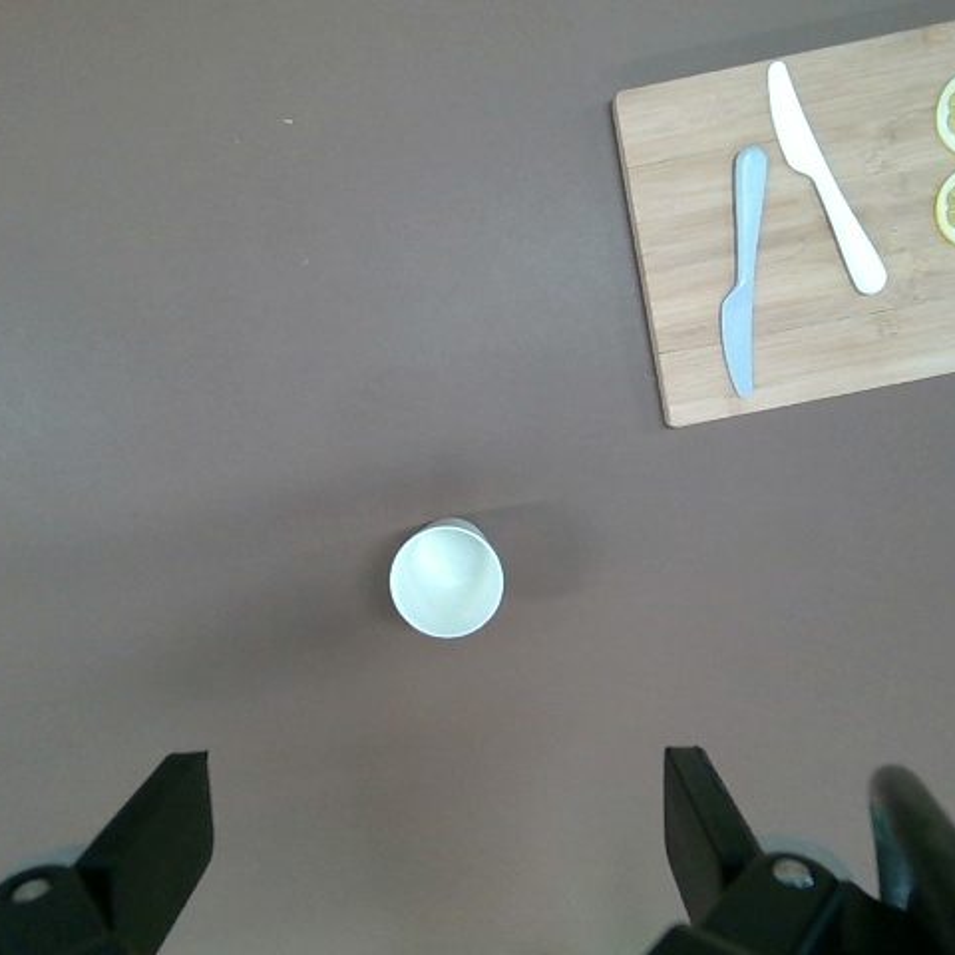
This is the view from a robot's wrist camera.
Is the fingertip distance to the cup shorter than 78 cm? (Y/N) Y
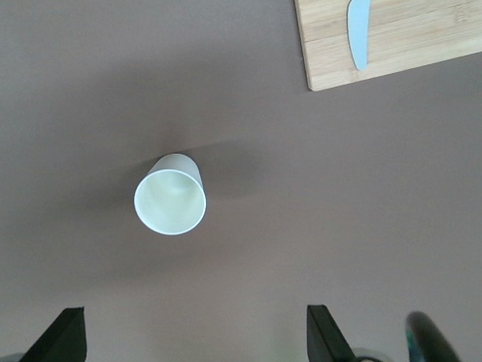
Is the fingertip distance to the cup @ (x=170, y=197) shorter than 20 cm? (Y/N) N
